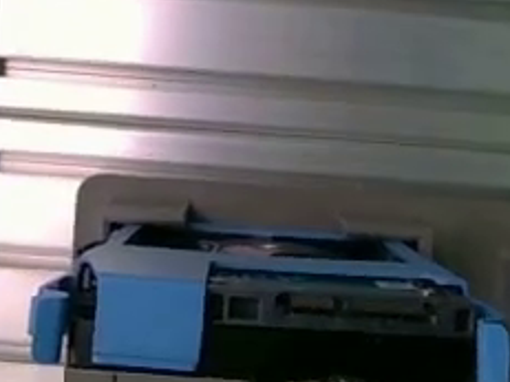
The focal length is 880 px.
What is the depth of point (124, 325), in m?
0.207
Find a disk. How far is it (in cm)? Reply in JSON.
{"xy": [270, 316], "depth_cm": 21.3}
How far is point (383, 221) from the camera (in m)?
0.350
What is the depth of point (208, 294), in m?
0.212
